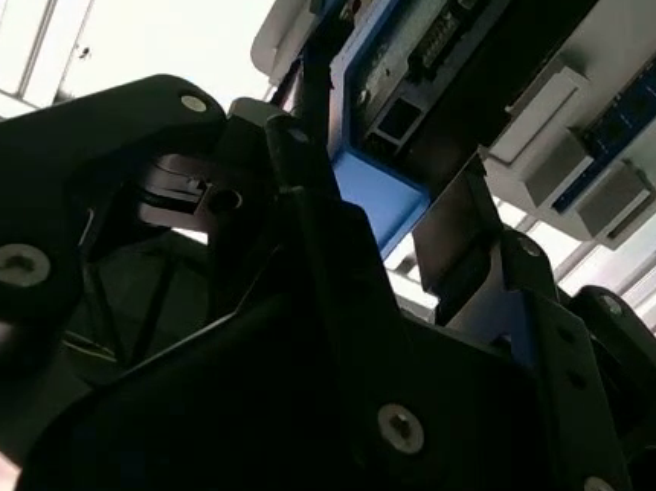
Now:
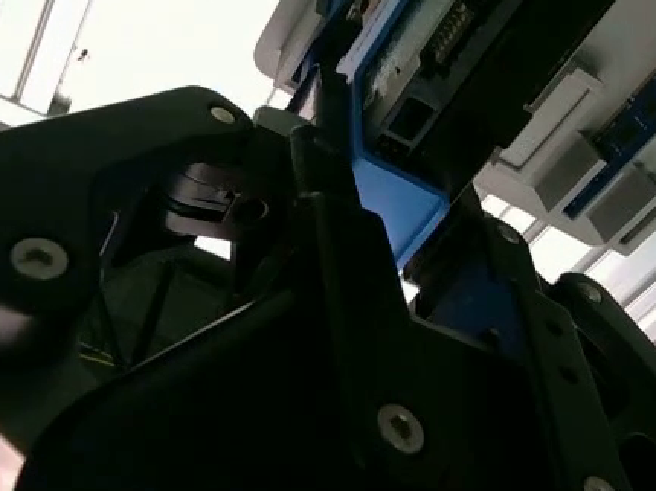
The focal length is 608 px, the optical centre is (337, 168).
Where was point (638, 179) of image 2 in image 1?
[625, 175]
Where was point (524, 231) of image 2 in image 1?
[516, 226]
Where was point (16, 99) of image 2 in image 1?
[19, 96]
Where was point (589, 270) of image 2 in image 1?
[581, 265]
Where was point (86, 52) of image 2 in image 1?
[87, 50]
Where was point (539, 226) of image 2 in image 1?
[530, 221]
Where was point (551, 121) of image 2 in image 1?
[540, 118]
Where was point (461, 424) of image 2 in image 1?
on the gripper
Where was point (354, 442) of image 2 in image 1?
on the gripper
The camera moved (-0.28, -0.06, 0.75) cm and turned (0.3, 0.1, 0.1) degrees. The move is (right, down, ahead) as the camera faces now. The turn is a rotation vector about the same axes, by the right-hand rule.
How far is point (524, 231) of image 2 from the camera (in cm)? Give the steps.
Same point in image 1: (516, 226)
Lens distortion: small
Without the rotation = (516, 226) rotated by (-0.3, -0.1, -0.1) degrees = (515, 229)
Disparity in x = 515 − 524 = -9 px, too small to triangulate
Depth ≈ 32.2 cm
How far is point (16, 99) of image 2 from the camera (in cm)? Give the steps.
Same point in image 1: (19, 96)
Lens distortion: small
Without the rotation = (19, 96) rotated by (-0.3, -0.1, -0.1) degrees = (18, 100)
Disparity in x = 18 − 16 = 2 px, too small to triangulate
Depth ≈ 28.1 cm
